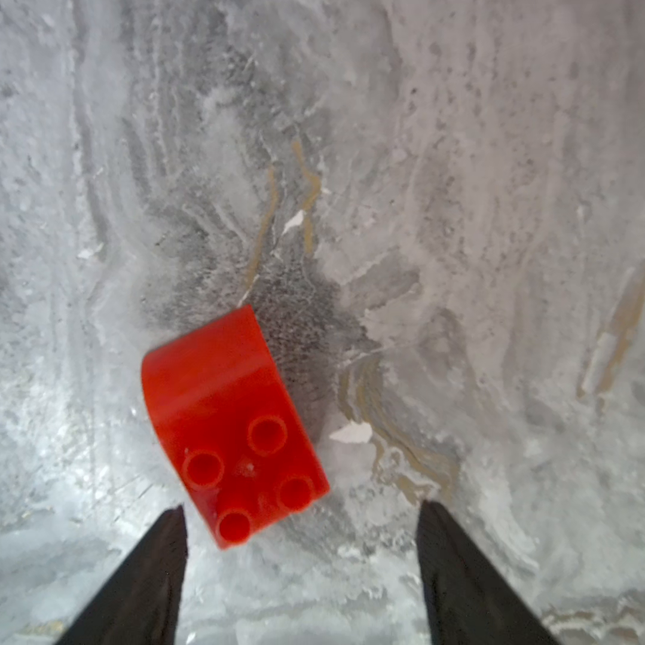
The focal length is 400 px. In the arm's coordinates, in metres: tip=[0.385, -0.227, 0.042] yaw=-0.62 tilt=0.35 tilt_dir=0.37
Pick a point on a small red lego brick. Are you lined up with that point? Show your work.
Small red lego brick: at (223, 414)
Spot straight below the gripper: (299, 511)
Error right in the picture ≈ -0.017 m
Error up in the picture ≈ 0.024 m
Picture right, in the arm's axes = (cos(yaw), sin(yaw)) = (cos(-0.62), sin(-0.62)) = (0.814, -0.581)
Picture up, in the arm's axes = (-sin(yaw), cos(yaw)) = (0.581, 0.814)
Move = error right × picture right + error up × picture up = -0.017 × (0.814, -0.581) + 0.024 × (0.581, 0.814) = (0.000, 0.029) m
New position = tip + move = (0.385, -0.227) + (0.000, 0.029) = (0.385, -0.198) m
Distance to move = √(0.000² + 0.029²) = 0.029 m
Lined up (within 0.02 m)? 0.029 ≥ 0.02, so no
